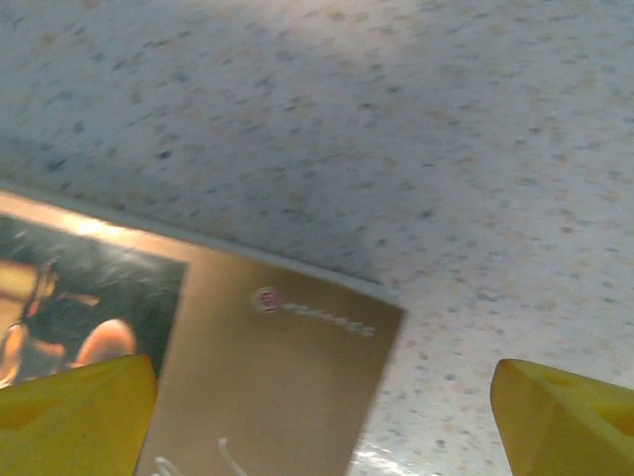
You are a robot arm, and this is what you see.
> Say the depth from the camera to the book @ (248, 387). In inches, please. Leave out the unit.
4.5
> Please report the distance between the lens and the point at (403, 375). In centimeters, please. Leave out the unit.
14.1
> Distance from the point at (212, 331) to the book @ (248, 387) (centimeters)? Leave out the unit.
2.0
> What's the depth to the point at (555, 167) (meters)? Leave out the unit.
0.139
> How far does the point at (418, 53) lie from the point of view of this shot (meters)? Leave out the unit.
0.131
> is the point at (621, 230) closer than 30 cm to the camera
Yes
